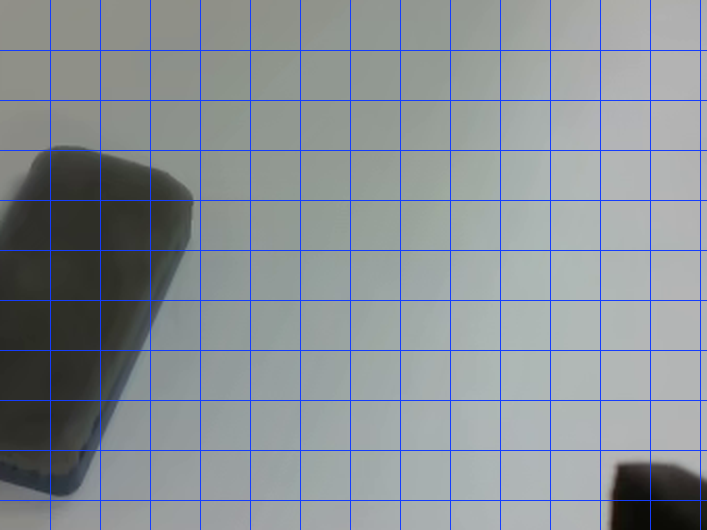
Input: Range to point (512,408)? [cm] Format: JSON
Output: {"result_cm": 43}
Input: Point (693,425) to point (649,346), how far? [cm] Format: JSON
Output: {"result_cm": 3}
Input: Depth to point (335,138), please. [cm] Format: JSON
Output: {"result_cm": 50}
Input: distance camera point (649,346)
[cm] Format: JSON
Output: {"result_cm": 45}
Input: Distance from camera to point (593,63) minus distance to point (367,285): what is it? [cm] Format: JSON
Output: {"result_cm": 9}
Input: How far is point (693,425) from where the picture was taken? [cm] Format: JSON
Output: {"result_cm": 43}
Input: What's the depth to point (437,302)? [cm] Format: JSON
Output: {"result_cm": 45}
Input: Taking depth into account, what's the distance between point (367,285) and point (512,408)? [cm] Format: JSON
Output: {"result_cm": 7}
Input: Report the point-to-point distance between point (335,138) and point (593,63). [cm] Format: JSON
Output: {"result_cm": 12}
